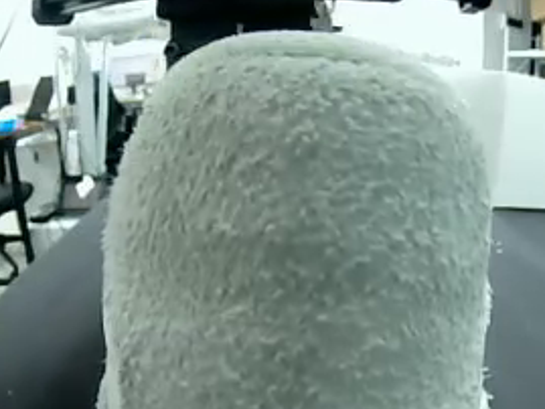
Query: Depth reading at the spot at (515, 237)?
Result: 1 foot.
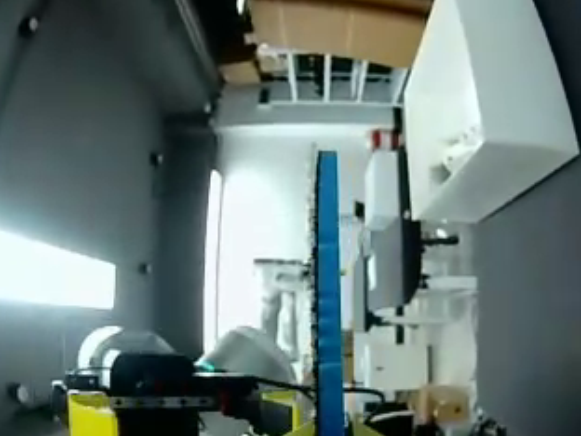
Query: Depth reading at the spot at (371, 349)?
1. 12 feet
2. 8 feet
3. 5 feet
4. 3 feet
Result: 1. 12 feet
